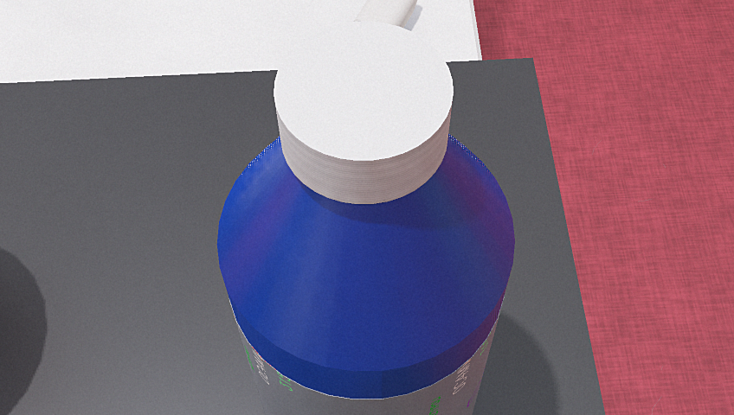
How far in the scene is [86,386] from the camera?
0.288m

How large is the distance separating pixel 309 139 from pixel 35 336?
0.622 feet

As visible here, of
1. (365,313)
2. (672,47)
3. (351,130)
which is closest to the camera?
(351,130)

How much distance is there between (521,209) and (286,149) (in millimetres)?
182

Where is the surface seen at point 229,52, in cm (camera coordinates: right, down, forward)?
(-5.6, -6.3, 36.5)

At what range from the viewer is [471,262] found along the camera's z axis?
174 millimetres

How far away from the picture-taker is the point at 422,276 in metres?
0.167

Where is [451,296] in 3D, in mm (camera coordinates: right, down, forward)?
(16, 17, 173)

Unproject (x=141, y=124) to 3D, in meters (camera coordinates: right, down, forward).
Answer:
(-0.086, -0.031, 0.343)

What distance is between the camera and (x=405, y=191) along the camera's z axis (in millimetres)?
154

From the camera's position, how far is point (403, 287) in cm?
16.7

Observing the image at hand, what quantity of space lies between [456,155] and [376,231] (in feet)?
0.083

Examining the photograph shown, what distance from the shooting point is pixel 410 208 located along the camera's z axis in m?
0.161

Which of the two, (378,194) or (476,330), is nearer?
(378,194)

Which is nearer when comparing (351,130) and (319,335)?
(351,130)

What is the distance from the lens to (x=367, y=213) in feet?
0.520

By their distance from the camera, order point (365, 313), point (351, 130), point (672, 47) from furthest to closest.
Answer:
point (672, 47) > point (365, 313) > point (351, 130)

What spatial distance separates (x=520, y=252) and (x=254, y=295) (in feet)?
0.508

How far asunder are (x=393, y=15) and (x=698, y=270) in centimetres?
74.4

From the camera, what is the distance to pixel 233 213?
0.186 metres

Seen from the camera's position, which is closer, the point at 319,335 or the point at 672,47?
the point at 319,335

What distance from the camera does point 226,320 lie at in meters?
0.300

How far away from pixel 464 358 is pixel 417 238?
3.8cm
